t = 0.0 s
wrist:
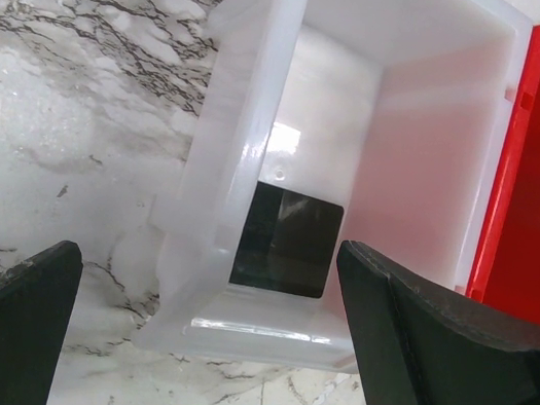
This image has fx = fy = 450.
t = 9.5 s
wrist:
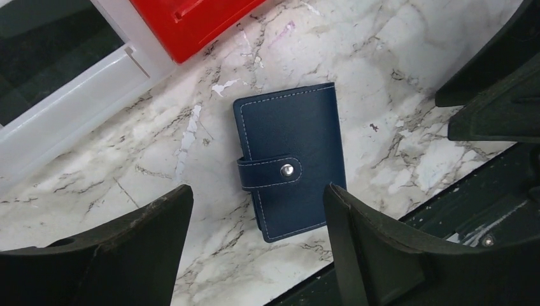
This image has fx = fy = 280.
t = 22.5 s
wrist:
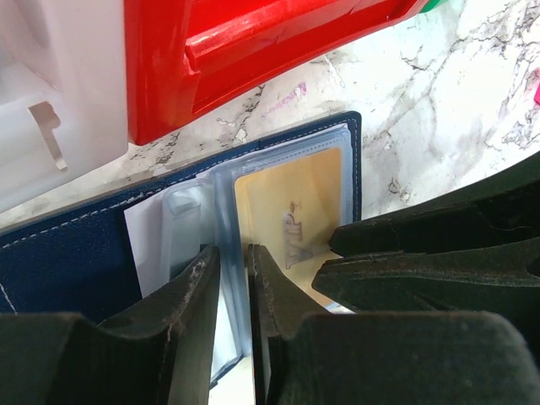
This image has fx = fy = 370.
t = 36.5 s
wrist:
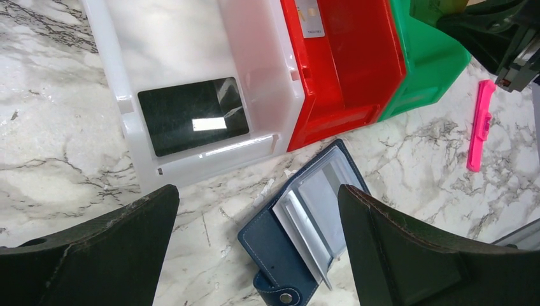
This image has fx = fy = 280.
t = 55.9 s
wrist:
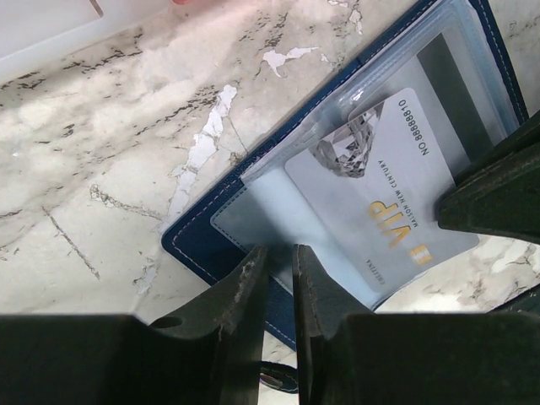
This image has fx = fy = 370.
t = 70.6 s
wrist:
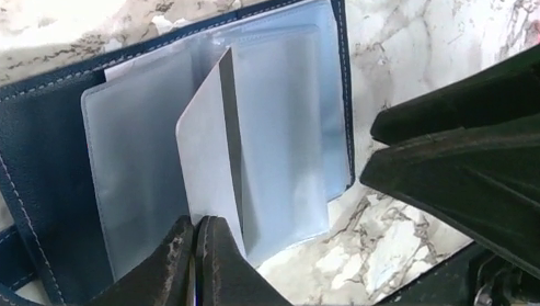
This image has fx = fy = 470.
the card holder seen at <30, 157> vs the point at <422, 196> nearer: The card holder seen at <30, 157>
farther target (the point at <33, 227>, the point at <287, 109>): The point at <287, 109>
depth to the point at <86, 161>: 15.0 cm
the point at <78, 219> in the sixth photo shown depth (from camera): 15.1 cm
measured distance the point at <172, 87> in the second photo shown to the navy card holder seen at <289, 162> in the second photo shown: 9.4 cm
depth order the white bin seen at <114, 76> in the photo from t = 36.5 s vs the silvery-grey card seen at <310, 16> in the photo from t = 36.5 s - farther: The silvery-grey card
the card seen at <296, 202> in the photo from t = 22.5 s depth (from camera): 16.3 cm
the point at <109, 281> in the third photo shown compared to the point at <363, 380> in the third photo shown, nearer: The point at <363, 380> in the third photo shown
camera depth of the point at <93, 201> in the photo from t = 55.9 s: 13.0 cm
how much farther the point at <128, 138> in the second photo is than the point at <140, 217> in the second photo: 8.8 cm
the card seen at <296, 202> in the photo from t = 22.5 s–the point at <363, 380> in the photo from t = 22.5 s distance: 13.4 cm
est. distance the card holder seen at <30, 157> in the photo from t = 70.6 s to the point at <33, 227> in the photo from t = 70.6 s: 2.2 cm
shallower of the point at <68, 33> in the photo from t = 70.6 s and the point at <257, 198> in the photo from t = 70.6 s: The point at <68, 33> in the photo from t = 70.6 s
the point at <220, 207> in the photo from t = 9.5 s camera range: 20.9 cm
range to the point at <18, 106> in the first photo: 17.5 cm
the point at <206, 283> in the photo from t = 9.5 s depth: 21.8 cm
